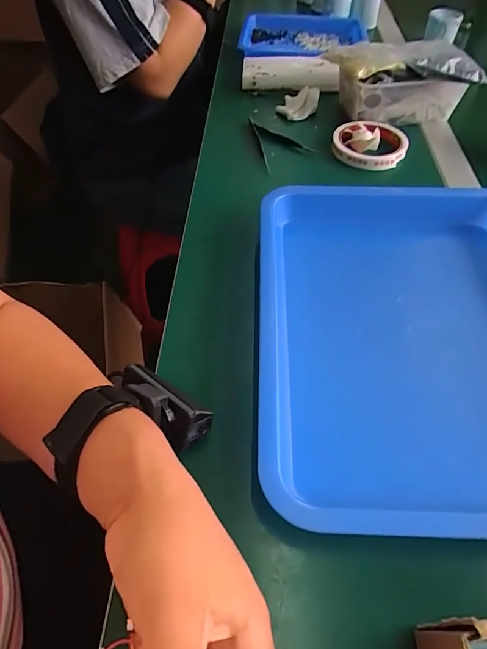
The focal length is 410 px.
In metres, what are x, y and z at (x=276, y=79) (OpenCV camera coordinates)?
(0.049, -0.364, 0.609)

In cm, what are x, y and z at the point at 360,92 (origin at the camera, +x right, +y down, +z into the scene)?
(15.0, -29.6, 52.2)

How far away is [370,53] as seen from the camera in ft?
1.626

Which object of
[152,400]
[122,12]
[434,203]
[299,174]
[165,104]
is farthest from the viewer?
[165,104]

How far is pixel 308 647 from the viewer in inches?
8.83

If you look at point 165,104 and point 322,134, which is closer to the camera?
point 322,134

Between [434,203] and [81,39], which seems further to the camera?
[81,39]

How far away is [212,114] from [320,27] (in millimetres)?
346

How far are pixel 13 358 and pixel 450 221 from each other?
0.418 meters

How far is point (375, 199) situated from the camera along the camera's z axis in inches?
16.47

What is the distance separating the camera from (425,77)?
50.1 cm

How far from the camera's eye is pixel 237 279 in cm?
39.8

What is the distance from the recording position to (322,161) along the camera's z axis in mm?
522

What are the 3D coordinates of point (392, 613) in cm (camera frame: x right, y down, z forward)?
(8.4, 16.3, 23.0)

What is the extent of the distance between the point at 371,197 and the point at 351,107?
8.08 inches

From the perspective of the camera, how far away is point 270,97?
60.2 centimetres

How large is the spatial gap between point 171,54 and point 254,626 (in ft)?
2.251

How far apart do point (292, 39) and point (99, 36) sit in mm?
357

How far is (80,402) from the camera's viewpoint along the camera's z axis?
0.805ft

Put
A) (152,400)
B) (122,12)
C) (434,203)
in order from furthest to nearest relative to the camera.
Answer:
1. (122,12)
2. (434,203)
3. (152,400)

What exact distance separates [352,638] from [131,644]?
11.8 cm

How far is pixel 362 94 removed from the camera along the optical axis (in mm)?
523

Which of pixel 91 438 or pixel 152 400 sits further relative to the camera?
pixel 152 400
